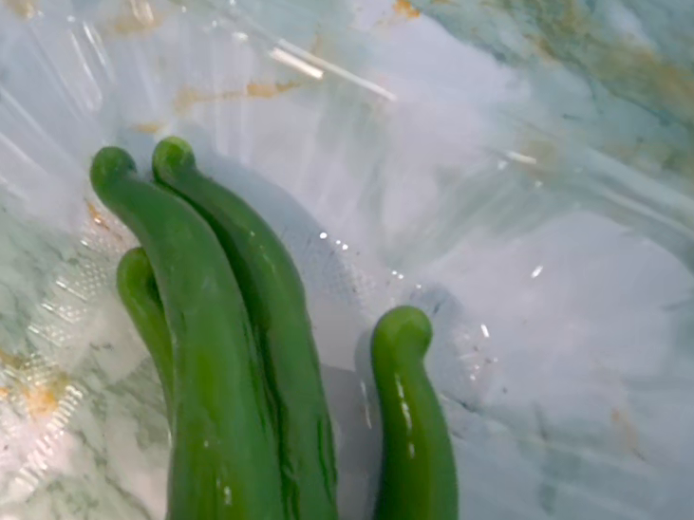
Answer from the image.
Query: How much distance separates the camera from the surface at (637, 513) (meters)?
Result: Its depth is about 0.159 m.
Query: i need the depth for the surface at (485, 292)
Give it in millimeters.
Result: Maybe 163 mm.
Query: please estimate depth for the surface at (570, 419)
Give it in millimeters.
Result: I'd say 161 mm.
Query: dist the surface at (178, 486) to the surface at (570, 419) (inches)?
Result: Roughly 3.6 in in a straight line.
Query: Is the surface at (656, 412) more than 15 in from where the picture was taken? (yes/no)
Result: No
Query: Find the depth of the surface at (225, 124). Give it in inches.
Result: Looks like 6.3 in.
